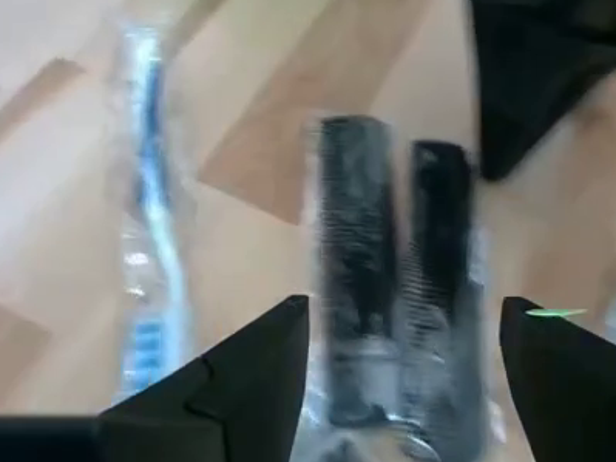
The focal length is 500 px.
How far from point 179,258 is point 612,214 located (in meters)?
0.180

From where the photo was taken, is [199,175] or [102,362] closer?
[102,362]

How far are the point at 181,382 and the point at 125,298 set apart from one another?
12.3 centimetres

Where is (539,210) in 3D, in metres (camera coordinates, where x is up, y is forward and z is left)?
(0.009, 0.204, -0.099)

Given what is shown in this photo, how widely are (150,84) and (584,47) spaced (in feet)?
0.578

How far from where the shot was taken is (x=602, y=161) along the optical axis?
8.55 inches

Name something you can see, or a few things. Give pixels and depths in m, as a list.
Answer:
- wrapped combs (389, 285): 0.187 m

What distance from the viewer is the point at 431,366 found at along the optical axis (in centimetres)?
17.3

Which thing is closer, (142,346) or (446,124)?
(142,346)

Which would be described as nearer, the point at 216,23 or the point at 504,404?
the point at 504,404

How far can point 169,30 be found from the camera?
246 millimetres

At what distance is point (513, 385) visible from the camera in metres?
0.094

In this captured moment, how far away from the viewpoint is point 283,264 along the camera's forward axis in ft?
0.627

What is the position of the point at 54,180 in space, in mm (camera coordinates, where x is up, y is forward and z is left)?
(20, 206, 98)

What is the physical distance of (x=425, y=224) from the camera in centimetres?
20.0

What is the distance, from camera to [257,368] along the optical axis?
0.072 metres

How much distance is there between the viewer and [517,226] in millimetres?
201

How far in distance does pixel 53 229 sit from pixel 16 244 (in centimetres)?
1.3
